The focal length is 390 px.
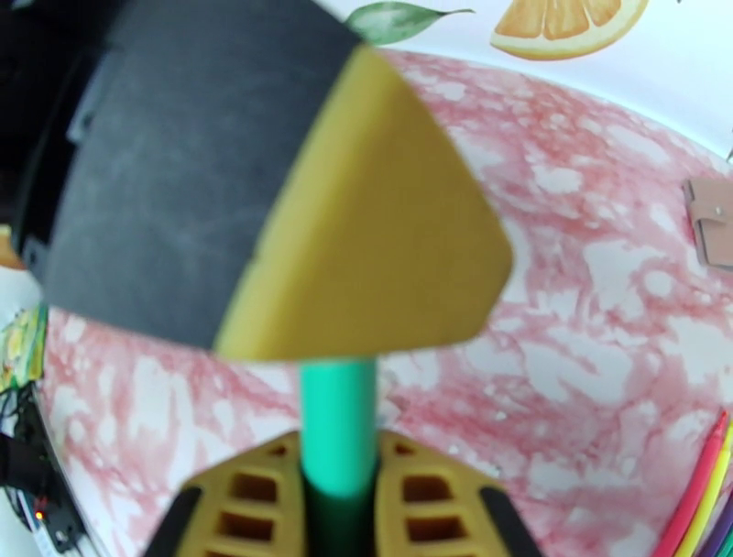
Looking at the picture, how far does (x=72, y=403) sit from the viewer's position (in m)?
0.309

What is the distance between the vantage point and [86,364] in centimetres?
33.4

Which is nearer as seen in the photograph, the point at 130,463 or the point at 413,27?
the point at 130,463

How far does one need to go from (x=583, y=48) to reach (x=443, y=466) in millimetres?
491

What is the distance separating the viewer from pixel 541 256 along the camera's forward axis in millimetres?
268

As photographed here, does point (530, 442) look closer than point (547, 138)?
Yes

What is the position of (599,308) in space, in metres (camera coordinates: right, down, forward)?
(0.184, 0.032, 0.230)

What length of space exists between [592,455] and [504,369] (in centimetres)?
9.1

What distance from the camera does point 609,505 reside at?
15.4 centimetres

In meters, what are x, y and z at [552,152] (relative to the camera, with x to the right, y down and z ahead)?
(0.201, -0.109, 0.322)

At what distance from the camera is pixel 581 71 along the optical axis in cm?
36.4

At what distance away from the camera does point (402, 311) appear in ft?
0.137

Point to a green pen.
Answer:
(337,416)

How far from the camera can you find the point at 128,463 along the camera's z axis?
25.7 centimetres

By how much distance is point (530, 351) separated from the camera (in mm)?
232

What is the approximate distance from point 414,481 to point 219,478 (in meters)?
0.039

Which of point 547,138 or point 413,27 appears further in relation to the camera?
point 413,27

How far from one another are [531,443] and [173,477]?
10.42 inches
